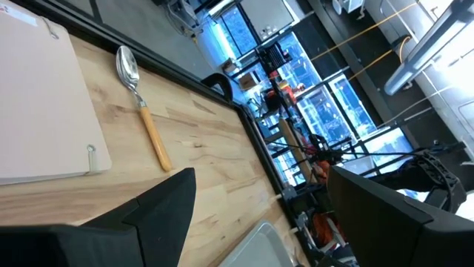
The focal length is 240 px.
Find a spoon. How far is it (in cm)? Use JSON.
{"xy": [127, 67], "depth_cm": 33.9}
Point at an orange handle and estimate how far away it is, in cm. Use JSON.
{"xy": [165, 162], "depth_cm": 33.0}
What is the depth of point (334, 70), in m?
4.264
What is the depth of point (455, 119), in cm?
374.4
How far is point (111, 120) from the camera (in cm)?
28.7
